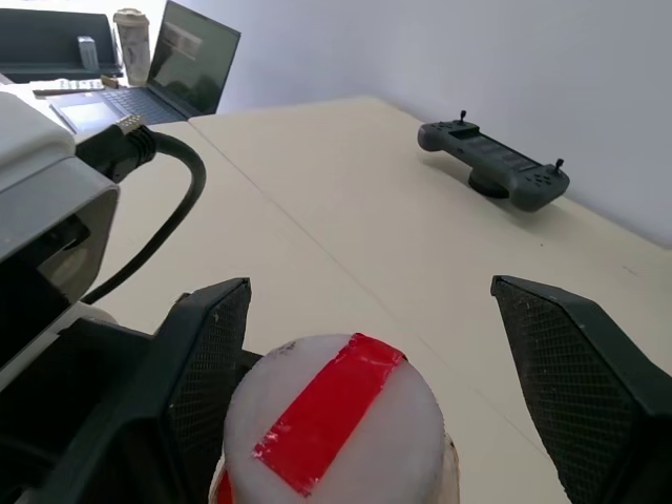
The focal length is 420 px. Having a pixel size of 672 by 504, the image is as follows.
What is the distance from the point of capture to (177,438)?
0.06 m

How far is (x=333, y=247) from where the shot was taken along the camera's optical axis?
16.97 inches

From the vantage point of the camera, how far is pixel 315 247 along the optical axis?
42.7cm

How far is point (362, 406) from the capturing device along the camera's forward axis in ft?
0.24

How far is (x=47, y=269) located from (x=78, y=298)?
23mm

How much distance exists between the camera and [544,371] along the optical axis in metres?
0.08

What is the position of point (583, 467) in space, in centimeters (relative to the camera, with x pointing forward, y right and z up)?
(6.8, 4.2, -3.6)

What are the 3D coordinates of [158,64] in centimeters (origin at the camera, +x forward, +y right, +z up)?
(109.8, -46.4, 50.6)

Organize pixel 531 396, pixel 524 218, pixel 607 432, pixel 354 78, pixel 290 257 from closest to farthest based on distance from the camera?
1. pixel 607 432
2. pixel 531 396
3. pixel 290 257
4. pixel 524 218
5. pixel 354 78

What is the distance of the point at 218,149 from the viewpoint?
1.861ft

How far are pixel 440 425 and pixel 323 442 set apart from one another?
0.02 m

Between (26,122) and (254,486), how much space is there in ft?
0.26

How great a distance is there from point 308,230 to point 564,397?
385mm

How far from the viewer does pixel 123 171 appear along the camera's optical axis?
0.11m

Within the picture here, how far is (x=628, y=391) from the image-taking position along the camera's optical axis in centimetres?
5.9

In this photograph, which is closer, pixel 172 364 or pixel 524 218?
pixel 172 364

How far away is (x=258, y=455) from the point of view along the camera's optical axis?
0.221 feet

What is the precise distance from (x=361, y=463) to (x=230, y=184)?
46.7cm

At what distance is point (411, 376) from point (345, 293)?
29.9 centimetres

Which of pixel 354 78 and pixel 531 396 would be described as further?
pixel 354 78

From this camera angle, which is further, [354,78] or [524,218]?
[354,78]

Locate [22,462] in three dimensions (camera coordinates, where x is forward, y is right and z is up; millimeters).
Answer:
(93, -70, -47)

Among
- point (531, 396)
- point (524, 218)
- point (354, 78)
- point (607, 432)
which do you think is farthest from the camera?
point (354, 78)
